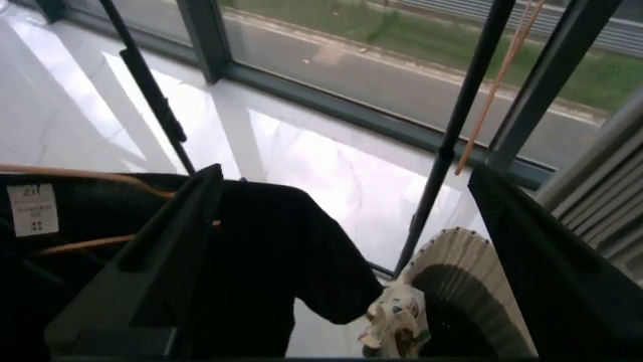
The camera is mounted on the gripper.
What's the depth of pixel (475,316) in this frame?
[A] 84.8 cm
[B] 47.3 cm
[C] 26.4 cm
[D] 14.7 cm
A
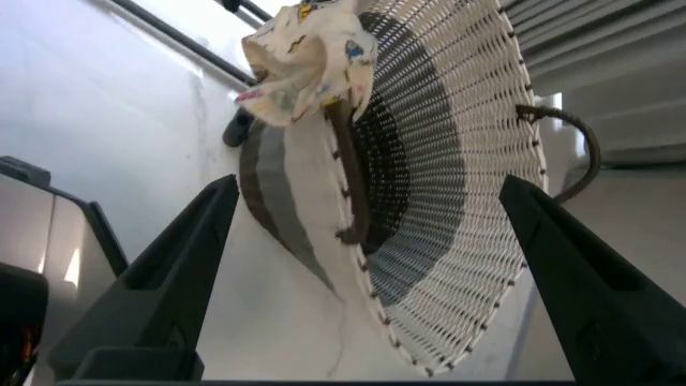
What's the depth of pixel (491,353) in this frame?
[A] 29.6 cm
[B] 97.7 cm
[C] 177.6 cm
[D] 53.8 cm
B
